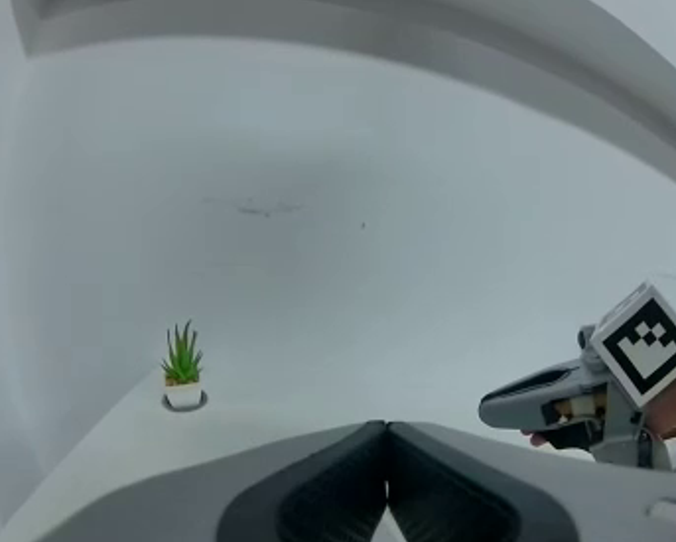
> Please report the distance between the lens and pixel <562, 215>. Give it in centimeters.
50 cm
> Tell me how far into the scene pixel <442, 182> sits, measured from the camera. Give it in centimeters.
48 cm
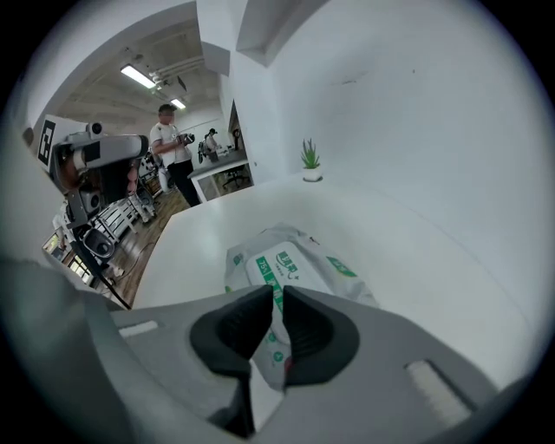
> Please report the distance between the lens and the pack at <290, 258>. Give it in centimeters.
14 cm
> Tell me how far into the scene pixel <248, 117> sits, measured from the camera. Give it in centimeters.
66 cm
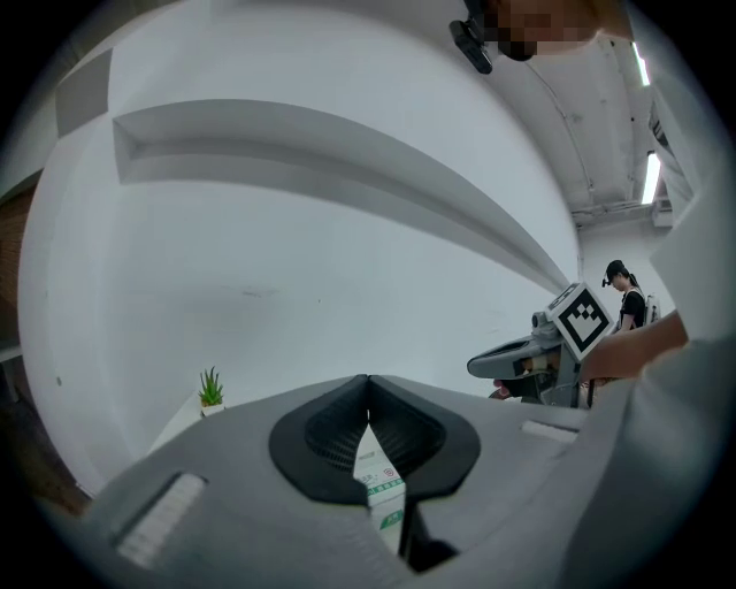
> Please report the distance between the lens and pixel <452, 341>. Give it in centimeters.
68 cm
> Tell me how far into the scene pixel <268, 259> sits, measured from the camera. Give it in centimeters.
42 cm
